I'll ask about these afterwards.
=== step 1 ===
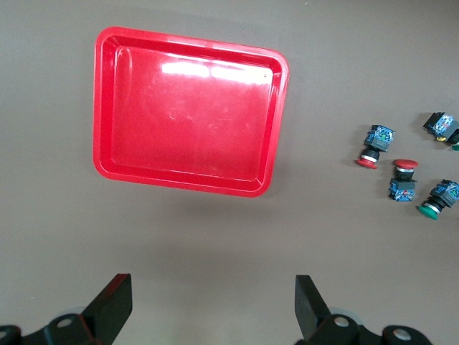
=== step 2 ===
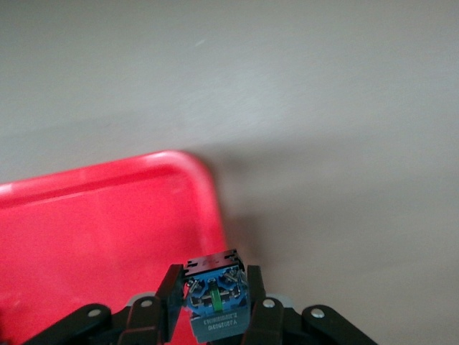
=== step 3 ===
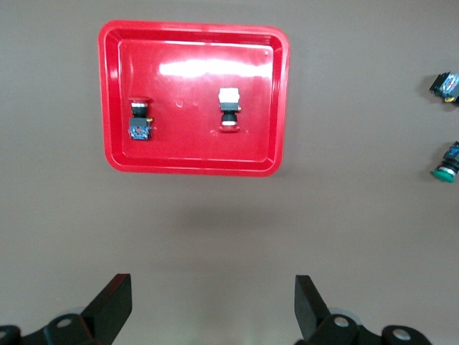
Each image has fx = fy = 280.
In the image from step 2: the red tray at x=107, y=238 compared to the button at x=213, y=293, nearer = button
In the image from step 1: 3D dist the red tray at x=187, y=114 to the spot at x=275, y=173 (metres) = 0.203
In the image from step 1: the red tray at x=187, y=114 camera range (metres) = 0.518
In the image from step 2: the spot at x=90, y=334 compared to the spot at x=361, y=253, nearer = spot at x=90, y=334
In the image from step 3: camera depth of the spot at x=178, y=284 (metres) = 0.611
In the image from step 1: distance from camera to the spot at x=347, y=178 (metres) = 0.551
